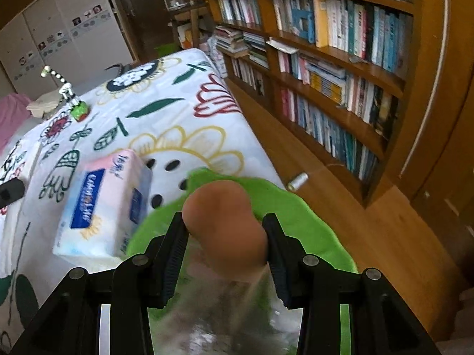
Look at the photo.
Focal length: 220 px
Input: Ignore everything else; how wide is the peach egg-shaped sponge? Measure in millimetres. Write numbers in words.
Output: thirty millimetres
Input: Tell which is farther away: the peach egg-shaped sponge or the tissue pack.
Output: the tissue pack
